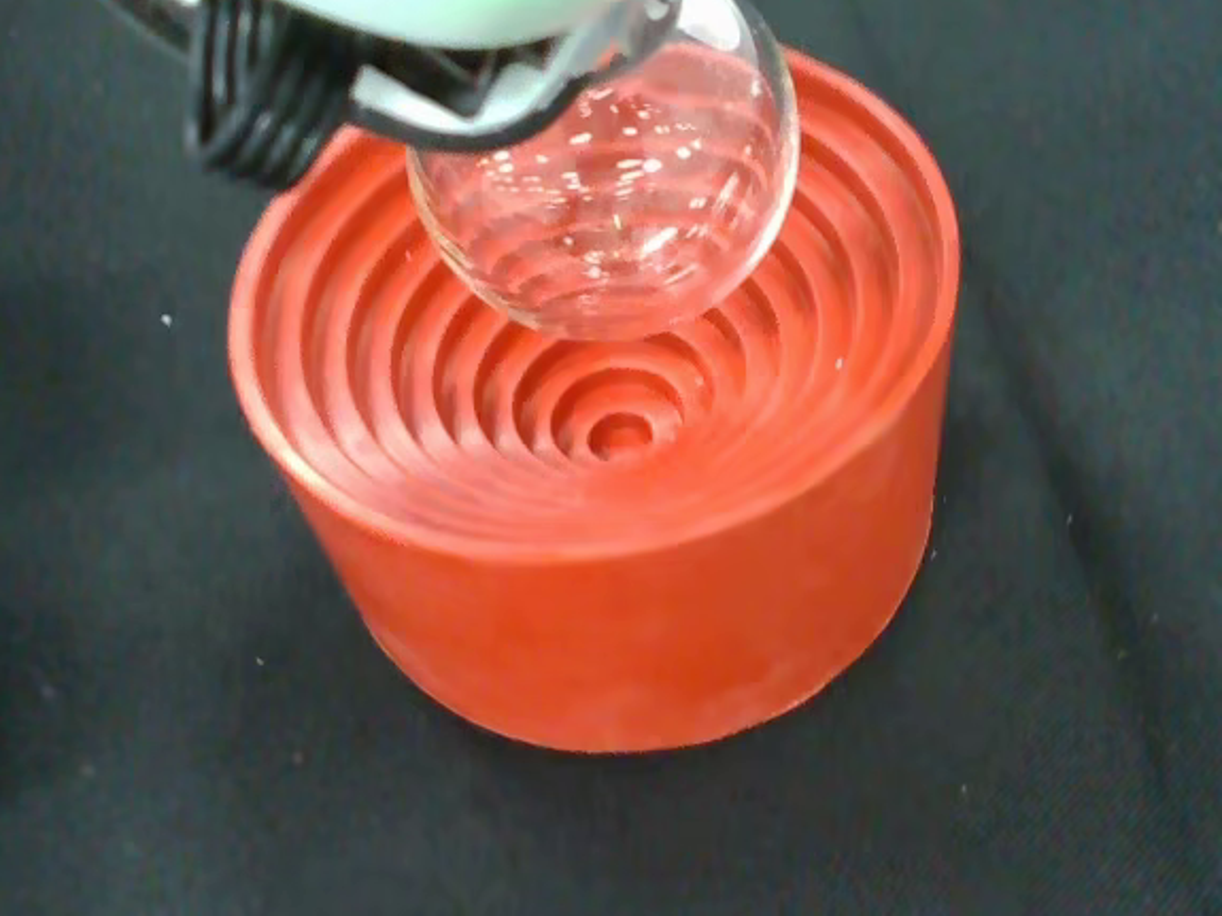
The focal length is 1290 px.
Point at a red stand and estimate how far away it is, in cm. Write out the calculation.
Position in the image: (606, 517)
Opposite edges: (287, 482), (950, 360)
Span in pixels = sqrt((950 - 287)^2 + (482 - 360)^2) = 674 px
Actual span ≈ 8.0 cm
Depth = focal length * actual span / span in pixels = 1290 * 8.0 / 674 = 15.3 cm
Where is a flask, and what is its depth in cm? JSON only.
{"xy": [606, 188], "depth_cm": 15.0}
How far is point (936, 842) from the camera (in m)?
0.17
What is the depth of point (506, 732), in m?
0.18
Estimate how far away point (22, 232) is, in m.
0.26
